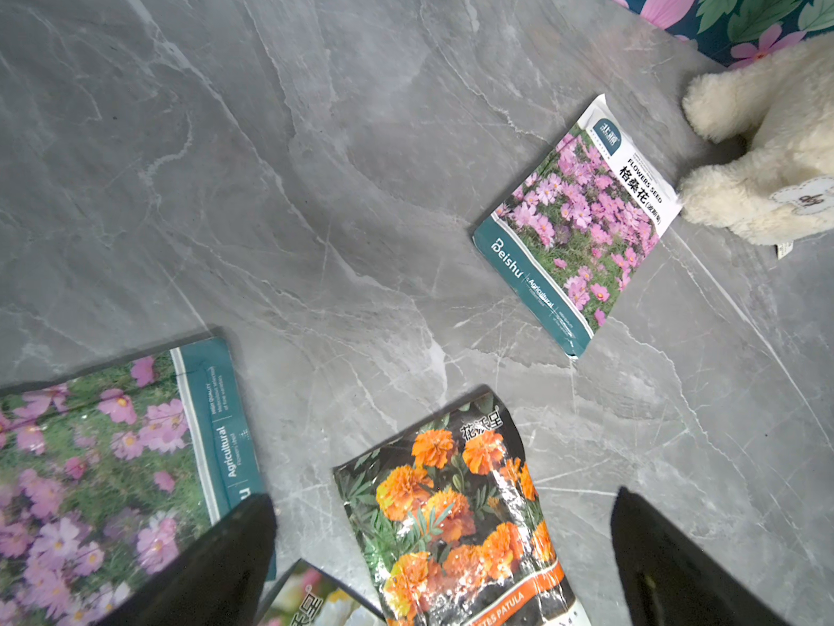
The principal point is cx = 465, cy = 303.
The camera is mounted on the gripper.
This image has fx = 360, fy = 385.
Quick one: the white plush dog relative to the gripper fingertips, in millimetres, axes x right, y down, z forward?
Answer:
[250, -194, 165]
